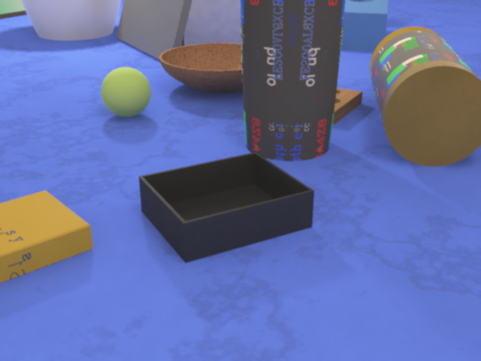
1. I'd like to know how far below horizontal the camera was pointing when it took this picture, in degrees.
~25 deg
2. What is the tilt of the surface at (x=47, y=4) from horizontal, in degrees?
~77 deg
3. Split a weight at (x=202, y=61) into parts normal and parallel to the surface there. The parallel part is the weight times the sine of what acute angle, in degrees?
~40 deg
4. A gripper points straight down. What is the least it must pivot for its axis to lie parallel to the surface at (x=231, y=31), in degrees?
~0 deg
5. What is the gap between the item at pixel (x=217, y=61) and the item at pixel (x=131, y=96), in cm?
~4 centimeters
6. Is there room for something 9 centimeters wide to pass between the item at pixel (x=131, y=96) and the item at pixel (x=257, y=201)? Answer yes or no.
yes
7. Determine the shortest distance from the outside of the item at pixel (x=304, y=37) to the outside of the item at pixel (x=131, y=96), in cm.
~9 centimeters
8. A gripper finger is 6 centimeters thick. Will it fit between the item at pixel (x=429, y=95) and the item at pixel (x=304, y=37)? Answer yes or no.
no
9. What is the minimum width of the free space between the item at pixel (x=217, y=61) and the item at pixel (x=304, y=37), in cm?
~7 centimeters
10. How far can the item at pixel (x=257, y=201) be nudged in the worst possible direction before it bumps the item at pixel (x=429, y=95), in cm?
~9 centimeters
